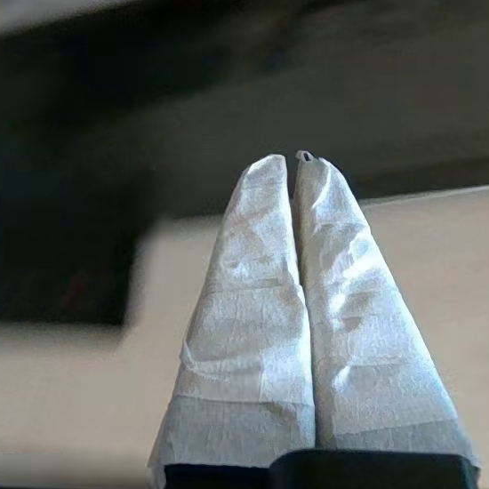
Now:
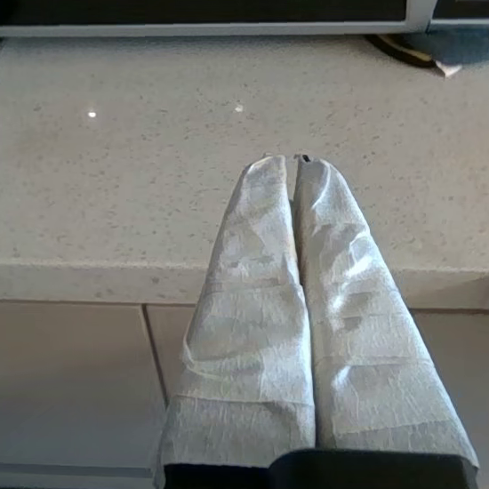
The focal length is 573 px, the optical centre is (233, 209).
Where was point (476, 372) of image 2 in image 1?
out of view
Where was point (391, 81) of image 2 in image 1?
out of view
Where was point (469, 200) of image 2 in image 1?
out of view
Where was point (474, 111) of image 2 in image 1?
out of view
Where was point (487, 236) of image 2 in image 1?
out of view
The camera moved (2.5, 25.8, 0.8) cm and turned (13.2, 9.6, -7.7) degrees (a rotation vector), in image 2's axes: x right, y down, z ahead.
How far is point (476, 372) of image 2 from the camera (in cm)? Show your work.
In image 1: out of view, so can't triangulate
Depth ≈ 37.3 cm
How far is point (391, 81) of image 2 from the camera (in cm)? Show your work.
In image 1: out of view, so can't triangulate
Depth ≈ 47.5 cm
